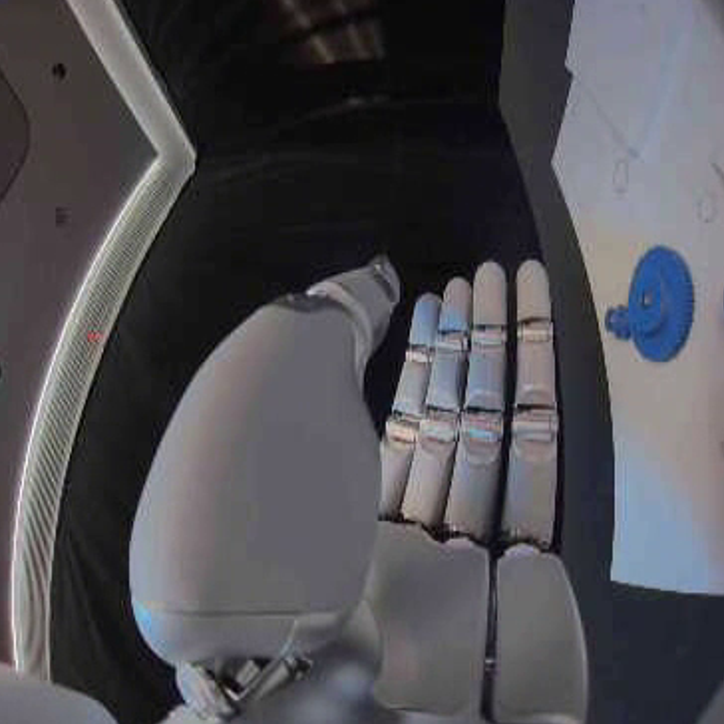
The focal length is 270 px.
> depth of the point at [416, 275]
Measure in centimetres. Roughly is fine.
I'd estimate 77 cm.
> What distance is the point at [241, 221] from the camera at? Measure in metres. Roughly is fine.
The camera is 1.05 m from the point at [241, 221].
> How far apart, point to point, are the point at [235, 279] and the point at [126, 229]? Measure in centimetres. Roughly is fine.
~85 cm
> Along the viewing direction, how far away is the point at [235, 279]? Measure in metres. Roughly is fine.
0.92 m or so.
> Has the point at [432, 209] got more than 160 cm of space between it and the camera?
no
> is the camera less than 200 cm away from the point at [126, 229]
yes
